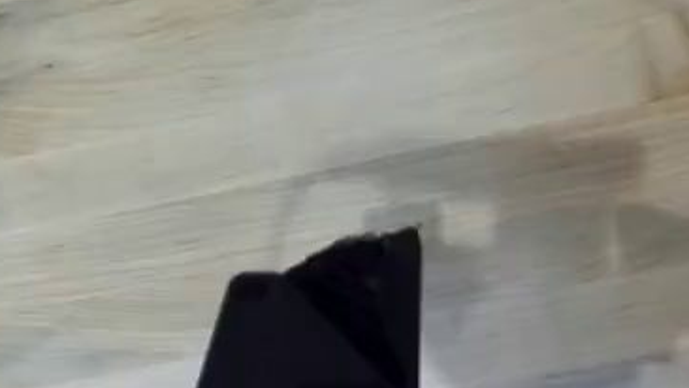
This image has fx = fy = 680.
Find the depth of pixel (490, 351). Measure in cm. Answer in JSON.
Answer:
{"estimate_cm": 38.0}
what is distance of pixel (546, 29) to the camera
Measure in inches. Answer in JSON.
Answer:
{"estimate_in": 14.8}
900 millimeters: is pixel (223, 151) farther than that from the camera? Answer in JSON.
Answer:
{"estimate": false}
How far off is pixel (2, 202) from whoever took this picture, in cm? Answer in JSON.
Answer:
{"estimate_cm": 43.8}
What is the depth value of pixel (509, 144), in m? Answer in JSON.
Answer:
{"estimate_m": 0.379}
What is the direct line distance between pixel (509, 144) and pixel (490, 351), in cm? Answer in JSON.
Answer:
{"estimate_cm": 11.7}
